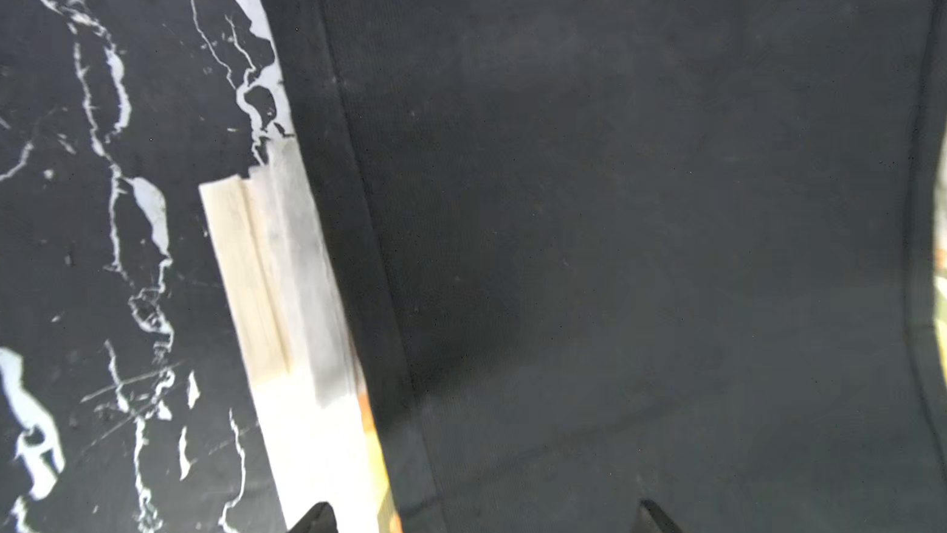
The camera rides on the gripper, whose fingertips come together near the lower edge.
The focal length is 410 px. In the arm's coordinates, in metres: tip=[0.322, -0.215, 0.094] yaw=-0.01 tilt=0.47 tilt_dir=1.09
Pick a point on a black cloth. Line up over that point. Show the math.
Black cloth: pixel (619, 154)
Spot straight below the gripper: (444, 410)
Gap right in the image ~ 0.056 m
Gap up in the image ~ 0.094 m
Image right, in the arm's axes = (cos(yaw), sin(yaw)) = (cos(-0.01), sin(-0.01)) = (1.000, -0.010)
Image up, in the arm's axes = (-sin(yaw), cos(yaw)) = (0.010, 1.000)
Move = gap right * image right + gap up * image up = 0.056 * (1.000, -0.010) + 0.094 * (0.010, 1.000) = (0.057, 0.093) m
Goal = tip + move = (0.322, -0.215) + (0.057, 0.093) = (0.379, -0.122) m
Distance to move = sqrt(0.057**2 + 0.093**2) = 0.109 m
Lined up to begin with (within 0.02 m)? 0.109 >= 0.02, so no
